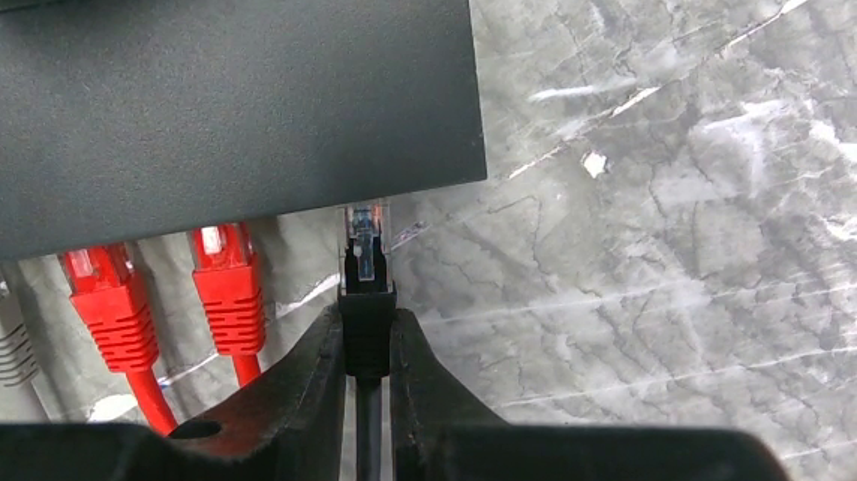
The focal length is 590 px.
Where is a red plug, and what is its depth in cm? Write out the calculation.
Position in the image: (225, 262)
Edge pixels: (204, 309), (261, 300)
Span in pixels = √((261 - 204)² + (309 - 300)²) = 58 px
Real span ≈ 1.2 cm
Distance from the camera = focal length × real span / span in pixels = 590 × 1.2 / 58 = 12.2 cm
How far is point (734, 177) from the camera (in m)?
0.144
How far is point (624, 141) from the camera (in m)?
0.140
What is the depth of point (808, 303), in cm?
15.7
